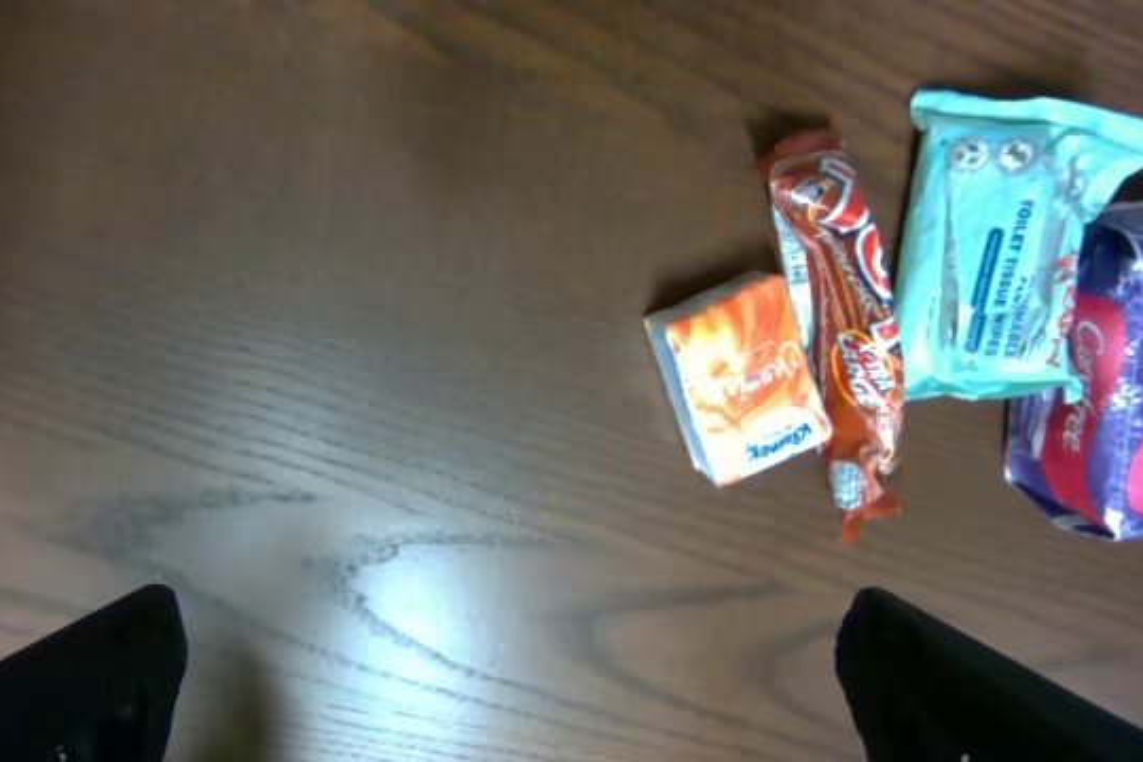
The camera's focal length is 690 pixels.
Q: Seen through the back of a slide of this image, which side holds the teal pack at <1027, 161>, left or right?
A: left
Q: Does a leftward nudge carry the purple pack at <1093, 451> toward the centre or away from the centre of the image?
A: toward the centre
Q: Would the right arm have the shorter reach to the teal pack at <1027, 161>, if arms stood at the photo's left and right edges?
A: yes
